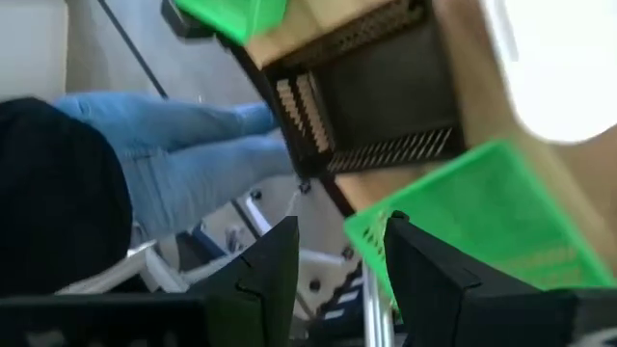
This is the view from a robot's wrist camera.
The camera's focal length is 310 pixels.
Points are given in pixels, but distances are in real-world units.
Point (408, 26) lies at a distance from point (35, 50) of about 2591 mm.
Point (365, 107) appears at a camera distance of 290 mm.
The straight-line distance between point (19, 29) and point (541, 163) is 2690 mm.
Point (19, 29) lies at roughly 1874 mm from the camera.
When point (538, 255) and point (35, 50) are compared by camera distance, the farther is point (35, 50).
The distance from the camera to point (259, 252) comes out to 76 mm.
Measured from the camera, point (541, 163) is 224 mm away.
